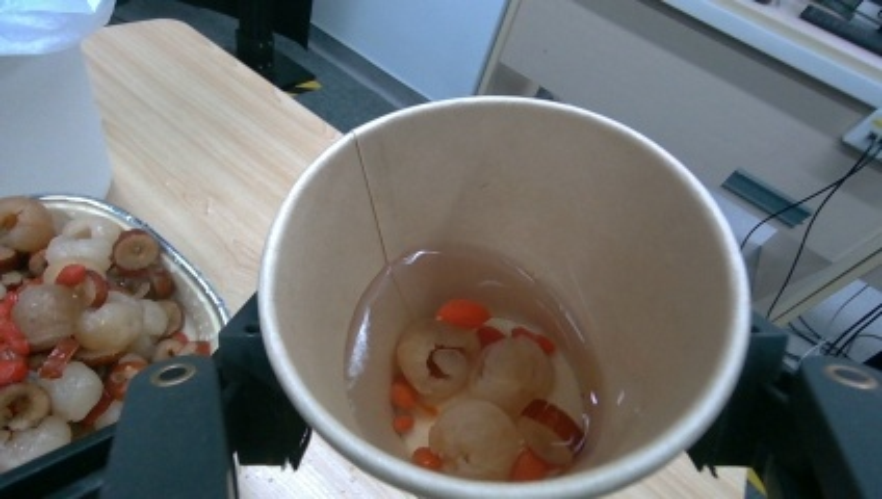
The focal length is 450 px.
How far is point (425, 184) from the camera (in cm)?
10.6
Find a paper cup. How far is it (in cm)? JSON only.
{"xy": [516, 177], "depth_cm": 10.8}
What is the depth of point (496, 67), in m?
1.469
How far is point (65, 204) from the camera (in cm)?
20.8
